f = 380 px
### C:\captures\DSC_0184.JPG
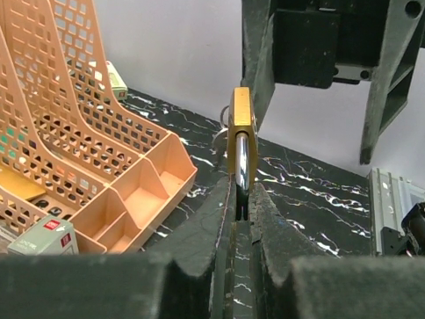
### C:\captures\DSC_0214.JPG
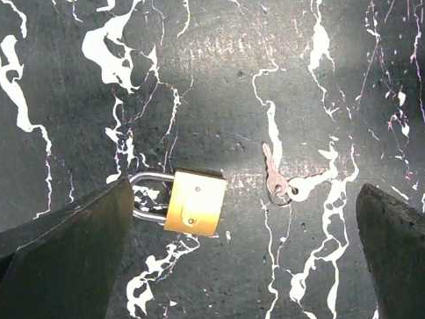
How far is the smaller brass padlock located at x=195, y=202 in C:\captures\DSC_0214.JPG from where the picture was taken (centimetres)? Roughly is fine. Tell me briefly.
Close to 23 cm.
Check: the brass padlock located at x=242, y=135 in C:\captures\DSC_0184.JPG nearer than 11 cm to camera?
no
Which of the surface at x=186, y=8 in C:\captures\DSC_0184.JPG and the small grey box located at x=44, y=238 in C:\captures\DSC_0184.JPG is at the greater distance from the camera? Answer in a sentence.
The farther one is the surface at x=186, y=8 in C:\captures\DSC_0184.JPG.
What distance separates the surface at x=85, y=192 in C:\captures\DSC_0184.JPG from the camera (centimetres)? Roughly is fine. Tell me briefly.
Around 56 cm.
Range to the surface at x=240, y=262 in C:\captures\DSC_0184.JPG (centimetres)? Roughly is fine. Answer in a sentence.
I'd estimate 59 cm.
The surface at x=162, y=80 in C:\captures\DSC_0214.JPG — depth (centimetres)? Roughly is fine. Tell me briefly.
Somewhere near 22 cm.
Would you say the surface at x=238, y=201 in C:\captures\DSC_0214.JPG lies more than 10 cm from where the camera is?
yes
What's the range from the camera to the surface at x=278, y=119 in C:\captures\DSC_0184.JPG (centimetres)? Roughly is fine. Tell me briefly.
85 cm.
